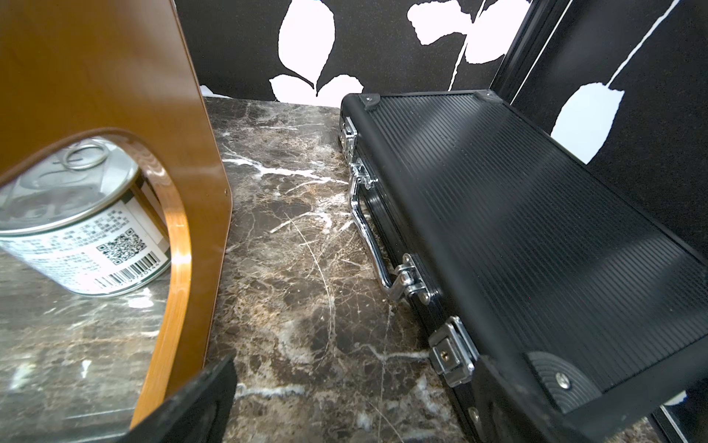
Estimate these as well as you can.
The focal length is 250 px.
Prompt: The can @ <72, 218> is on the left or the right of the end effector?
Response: Left

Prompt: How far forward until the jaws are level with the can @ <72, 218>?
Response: 41 millimeters

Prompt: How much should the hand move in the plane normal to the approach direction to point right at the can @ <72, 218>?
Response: Left by 130 millimeters, up by 40 millimeters

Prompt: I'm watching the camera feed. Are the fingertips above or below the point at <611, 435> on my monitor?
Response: Above

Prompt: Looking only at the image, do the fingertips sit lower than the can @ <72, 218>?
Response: Yes

